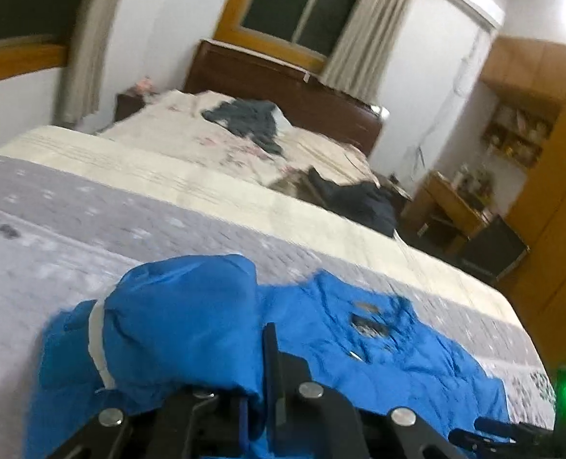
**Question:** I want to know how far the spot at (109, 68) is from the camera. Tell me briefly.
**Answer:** Estimated at 176 centimetres.

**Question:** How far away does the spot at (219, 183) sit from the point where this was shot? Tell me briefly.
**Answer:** Roughly 59 centimetres.

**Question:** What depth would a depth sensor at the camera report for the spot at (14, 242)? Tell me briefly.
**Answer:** Looks like 26 centimetres.

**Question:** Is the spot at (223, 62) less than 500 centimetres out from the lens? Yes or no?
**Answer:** yes

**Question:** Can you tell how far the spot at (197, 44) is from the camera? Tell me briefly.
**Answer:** 232 centimetres or so.

